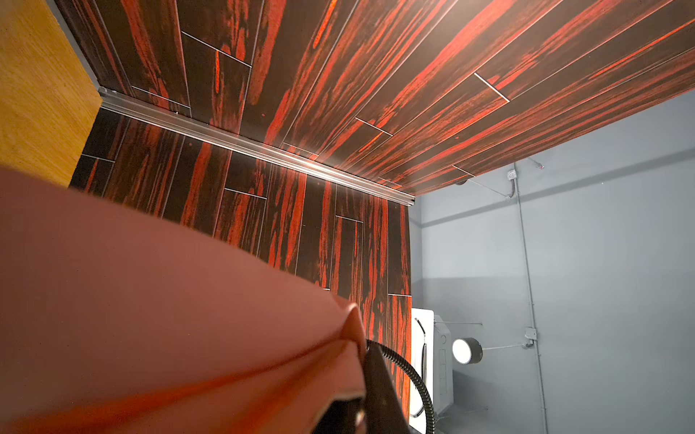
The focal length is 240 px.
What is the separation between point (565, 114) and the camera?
0.498m

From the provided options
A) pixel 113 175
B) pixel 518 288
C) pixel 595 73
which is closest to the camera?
pixel 595 73

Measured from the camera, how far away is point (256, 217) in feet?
2.261

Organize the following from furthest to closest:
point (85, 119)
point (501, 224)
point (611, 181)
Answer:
1. point (501, 224)
2. point (611, 181)
3. point (85, 119)

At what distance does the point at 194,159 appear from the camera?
2.092 ft

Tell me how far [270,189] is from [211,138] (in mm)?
193

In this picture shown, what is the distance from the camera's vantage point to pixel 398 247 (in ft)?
3.077

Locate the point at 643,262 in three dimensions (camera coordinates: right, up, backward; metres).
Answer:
(2.111, -0.278, -1.805)

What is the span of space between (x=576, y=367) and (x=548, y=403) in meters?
0.394

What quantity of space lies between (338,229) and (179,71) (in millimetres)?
537

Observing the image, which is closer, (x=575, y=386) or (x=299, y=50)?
(x=299, y=50)

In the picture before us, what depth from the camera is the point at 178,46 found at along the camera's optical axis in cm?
43.0

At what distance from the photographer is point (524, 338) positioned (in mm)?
2344

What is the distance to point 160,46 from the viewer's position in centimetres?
43.4

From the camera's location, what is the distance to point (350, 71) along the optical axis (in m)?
0.446

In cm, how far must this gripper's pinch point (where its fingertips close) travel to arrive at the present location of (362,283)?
74.3

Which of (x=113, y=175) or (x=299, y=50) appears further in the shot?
(x=113, y=175)

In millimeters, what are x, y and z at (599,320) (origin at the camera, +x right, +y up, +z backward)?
(1920, -741, -1946)

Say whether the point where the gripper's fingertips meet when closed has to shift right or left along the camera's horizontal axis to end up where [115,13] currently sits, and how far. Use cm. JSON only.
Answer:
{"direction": "left", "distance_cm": 38.4}

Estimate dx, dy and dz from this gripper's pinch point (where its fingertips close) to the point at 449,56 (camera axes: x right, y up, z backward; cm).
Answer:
(14.9, 30.5, -30.8)

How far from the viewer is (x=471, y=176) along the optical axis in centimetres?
78.6

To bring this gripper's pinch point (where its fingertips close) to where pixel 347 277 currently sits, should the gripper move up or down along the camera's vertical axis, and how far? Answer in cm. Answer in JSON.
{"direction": "down", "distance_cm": 12.1}

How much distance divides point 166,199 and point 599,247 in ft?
9.347

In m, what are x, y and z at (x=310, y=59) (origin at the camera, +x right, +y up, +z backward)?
(-0.085, 0.266, -0.427)

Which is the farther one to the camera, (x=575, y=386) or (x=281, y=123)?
(x=575, y=386)

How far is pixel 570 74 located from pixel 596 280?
234.5 centimetres

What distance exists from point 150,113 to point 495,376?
10.470 ft
